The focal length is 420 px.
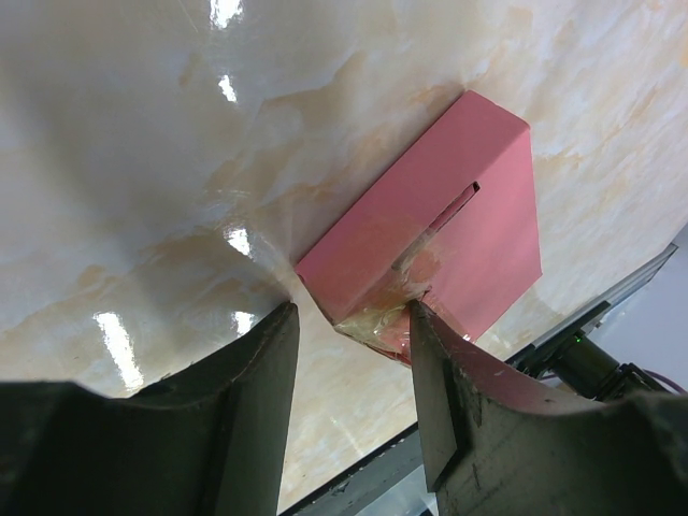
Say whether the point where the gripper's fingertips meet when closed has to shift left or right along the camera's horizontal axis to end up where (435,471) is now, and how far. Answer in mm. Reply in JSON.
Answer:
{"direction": "right", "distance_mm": 20}

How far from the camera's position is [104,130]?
3.13 inches

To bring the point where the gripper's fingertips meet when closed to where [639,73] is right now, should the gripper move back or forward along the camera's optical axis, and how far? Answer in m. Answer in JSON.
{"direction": "forward", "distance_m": 0.052}

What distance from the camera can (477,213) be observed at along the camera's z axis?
13.3cm

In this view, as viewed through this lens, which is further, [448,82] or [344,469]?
[344,469]

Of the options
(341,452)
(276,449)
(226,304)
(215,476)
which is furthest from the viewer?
(341,452)

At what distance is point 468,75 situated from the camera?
13.0 cm

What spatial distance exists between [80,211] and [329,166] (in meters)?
0.063

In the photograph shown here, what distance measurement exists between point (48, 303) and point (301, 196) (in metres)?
0.067

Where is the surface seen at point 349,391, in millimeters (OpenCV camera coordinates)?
(0, 75, 236)

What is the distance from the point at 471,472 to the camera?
0.234 ft

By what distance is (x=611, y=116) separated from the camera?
213 millimetres

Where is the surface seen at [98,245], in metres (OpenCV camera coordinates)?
(-0.056, -0.003, 0.093)

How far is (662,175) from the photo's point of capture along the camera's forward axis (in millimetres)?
350

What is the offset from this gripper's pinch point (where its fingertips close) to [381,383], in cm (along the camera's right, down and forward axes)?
(1.8, 5.7, 10.8)

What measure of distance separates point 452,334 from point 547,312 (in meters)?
0.347

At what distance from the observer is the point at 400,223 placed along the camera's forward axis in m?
0.126

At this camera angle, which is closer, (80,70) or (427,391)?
(80,70)

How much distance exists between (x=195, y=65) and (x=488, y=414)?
8.2 cm

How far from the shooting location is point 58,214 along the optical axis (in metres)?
0.084

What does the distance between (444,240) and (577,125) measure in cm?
11.8

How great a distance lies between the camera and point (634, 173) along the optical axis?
11.72 inches

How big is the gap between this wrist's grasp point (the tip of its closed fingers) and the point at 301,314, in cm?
2.1

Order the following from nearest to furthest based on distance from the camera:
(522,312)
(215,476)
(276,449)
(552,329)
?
(215,476) → (276,449) → (522,312) → (552,329)

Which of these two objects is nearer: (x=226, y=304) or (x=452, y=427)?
(x=452, y=427)

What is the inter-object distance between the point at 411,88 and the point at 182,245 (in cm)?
7.6

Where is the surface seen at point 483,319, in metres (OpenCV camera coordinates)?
(0.065, 0.030, 0.205)
